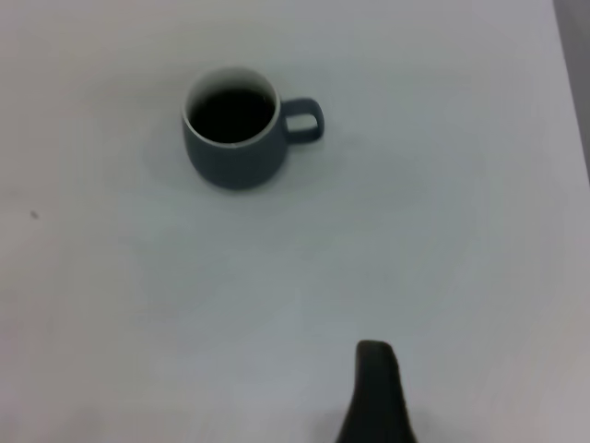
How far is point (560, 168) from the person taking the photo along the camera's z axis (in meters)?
0.552

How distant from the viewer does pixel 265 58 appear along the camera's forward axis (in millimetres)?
596

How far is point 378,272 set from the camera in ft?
1.678

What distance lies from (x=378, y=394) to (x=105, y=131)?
516 millimetres

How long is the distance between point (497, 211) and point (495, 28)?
217mm

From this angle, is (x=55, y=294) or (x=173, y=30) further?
(x=173, y=30)

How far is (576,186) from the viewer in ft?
1.787

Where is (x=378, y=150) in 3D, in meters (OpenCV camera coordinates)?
(0.088, -0.075, 0.557)

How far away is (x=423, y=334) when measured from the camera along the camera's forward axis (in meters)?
0.492

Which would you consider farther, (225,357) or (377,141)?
(377,141)

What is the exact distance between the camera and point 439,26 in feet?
2.011

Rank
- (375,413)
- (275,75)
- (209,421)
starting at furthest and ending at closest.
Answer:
(275,75) → (209,421) → (375,413)

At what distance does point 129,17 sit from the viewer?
24.11 inches

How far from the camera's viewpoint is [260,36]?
60.7 centimetres

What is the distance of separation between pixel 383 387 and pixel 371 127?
0.485 metres

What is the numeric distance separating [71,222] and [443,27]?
17.14 inches

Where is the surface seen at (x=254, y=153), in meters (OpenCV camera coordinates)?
(-0.030, -0.063, 0.482)

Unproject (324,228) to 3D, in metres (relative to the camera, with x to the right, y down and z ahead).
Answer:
(0.032, 0.002, 0.526)

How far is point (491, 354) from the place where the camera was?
48.7 cm

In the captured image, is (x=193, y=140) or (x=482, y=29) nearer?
(x=193, y=140)

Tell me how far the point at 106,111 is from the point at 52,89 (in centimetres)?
6.2

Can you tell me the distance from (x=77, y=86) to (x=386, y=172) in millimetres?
326

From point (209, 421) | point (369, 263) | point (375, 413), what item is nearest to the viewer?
point (375, 413)
